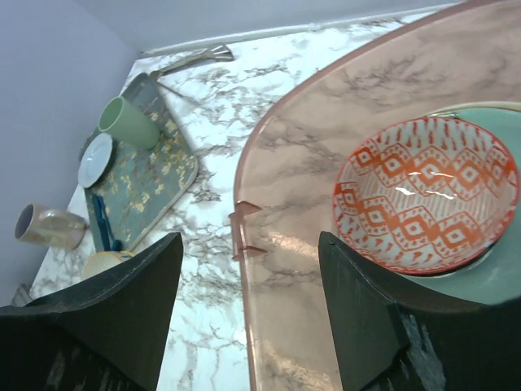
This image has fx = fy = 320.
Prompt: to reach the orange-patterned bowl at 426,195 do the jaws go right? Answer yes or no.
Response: yes

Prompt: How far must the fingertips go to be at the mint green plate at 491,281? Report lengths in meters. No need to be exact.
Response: roughly 0.21 m

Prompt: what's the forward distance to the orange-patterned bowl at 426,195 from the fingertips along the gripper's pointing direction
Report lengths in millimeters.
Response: roughly 72 mm

